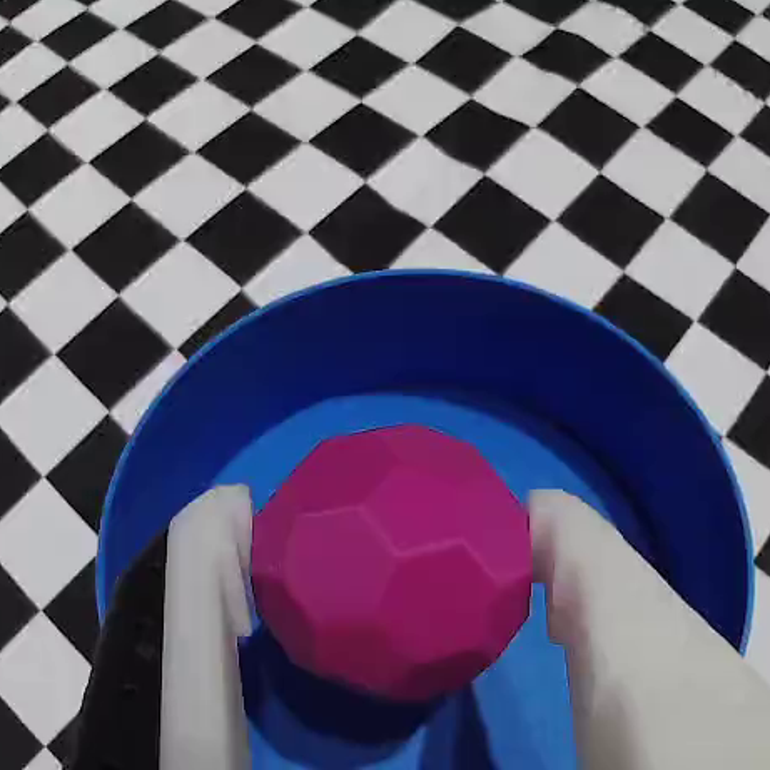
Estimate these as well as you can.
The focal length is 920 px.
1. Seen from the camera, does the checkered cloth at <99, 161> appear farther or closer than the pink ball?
farther
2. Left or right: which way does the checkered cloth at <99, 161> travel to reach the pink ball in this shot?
right
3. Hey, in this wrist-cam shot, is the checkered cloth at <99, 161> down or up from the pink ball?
up
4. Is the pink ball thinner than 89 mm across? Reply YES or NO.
YES
